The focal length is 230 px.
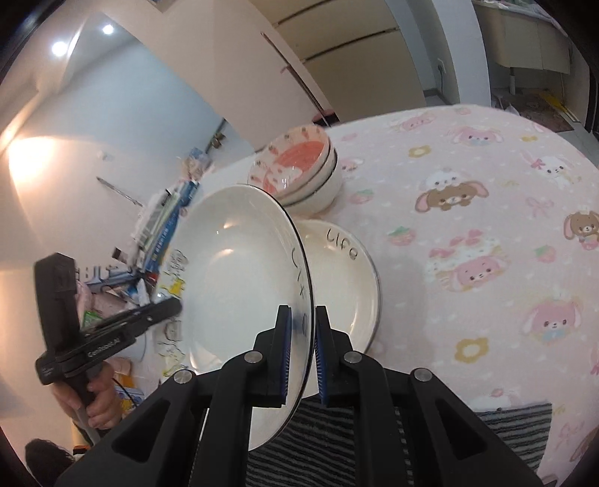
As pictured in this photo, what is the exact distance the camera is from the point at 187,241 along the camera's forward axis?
207 mm

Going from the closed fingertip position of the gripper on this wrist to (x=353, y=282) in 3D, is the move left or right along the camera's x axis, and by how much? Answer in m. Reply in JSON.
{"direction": "right", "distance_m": 0.053}

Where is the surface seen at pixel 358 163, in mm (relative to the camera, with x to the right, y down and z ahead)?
(90, -137, 325)

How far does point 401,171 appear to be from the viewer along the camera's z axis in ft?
0.911

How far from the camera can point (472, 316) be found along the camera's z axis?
16.4 cm

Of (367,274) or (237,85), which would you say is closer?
(367,274)

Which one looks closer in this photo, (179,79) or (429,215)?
(429,215)

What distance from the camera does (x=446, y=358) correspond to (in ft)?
0.531

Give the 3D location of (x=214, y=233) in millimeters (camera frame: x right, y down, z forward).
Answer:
(-76, -18, 198)

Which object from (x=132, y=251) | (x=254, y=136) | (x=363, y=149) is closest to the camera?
(x=363, y=149)

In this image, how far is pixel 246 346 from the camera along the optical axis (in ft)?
0.516

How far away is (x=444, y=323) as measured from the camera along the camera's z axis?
177mm

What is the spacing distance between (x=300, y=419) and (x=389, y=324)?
131mm

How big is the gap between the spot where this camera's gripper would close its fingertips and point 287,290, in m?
0.018

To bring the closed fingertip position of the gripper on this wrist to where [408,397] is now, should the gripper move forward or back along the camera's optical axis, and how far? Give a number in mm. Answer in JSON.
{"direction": "back", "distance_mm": 70}

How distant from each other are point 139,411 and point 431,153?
0.371 meters

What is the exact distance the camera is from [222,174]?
22.56 inches

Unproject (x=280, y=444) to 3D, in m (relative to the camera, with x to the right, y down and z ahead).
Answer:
(-0.020, 0.201, 0.179)

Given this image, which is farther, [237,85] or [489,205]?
[237,85]

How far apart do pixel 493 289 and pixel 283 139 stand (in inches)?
12.74

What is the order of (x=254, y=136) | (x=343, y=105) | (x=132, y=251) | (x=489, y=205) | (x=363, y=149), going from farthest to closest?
1. (x=254, y=136)
2. (x=343, y=105)
3. (x=132, y=251)
4. (x=363, y=149)
5. (x=489, y=205)

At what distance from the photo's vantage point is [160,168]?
223.7 centimetres

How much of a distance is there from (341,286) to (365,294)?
41 mm

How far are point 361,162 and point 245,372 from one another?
0.330 meters

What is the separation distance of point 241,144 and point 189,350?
2.688 m

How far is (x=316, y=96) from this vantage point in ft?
4.027

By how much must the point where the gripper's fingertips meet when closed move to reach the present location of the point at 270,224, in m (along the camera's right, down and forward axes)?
(-0.020, -0.055, 0.021)
